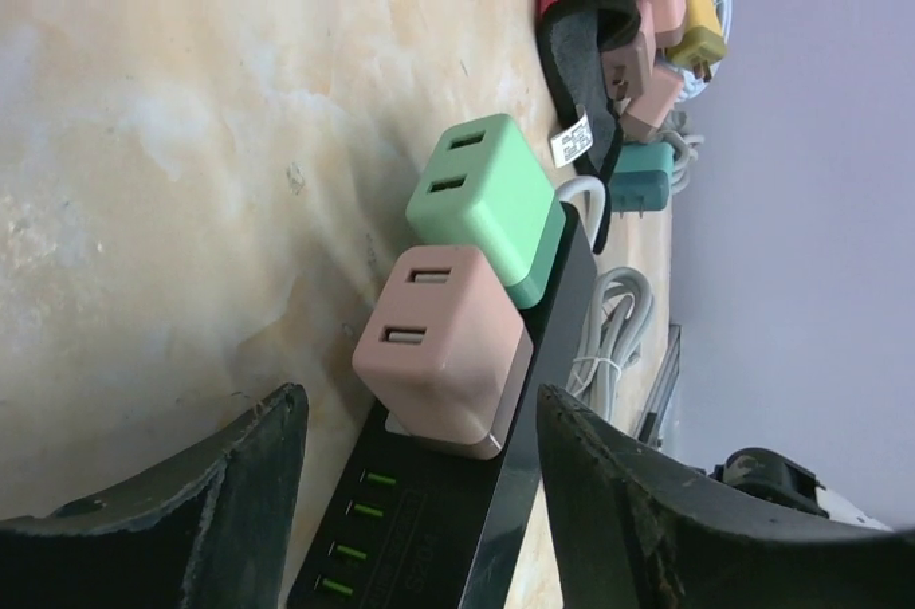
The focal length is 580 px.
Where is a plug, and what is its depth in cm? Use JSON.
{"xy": [444, 349], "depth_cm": 13.0}
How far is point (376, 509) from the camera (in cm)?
16.2
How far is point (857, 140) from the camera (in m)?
0.64
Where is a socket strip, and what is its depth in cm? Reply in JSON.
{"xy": [404, 577], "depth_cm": 14.7}
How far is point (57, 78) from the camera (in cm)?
9.7
